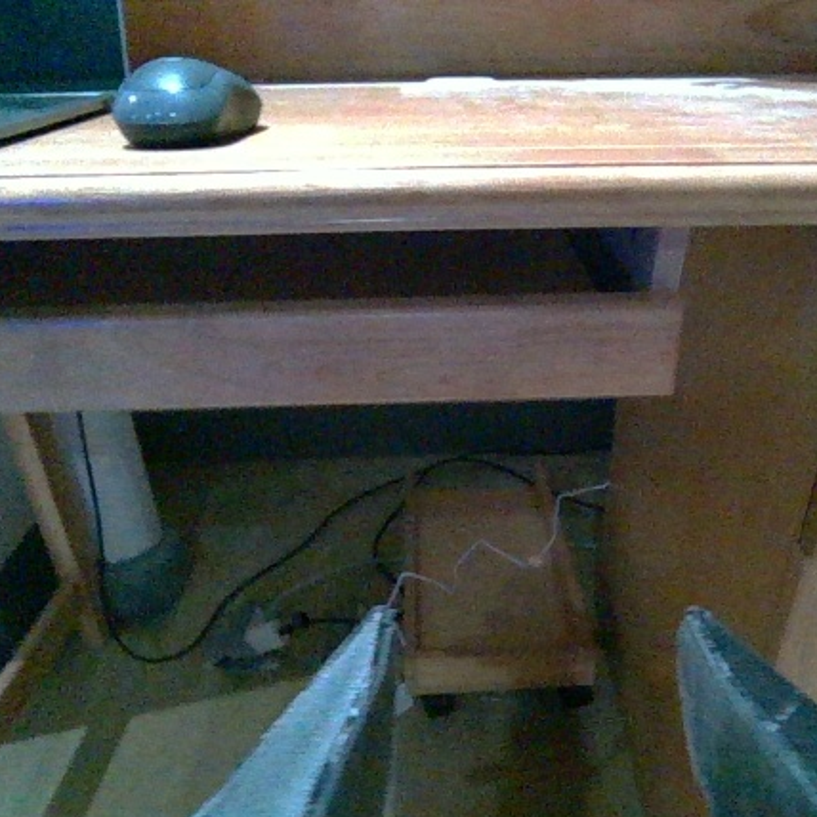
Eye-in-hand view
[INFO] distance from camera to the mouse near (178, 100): 14.3 inches
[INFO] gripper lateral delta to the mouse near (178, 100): left by 5.9 inches
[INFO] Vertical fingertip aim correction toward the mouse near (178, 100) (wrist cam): up
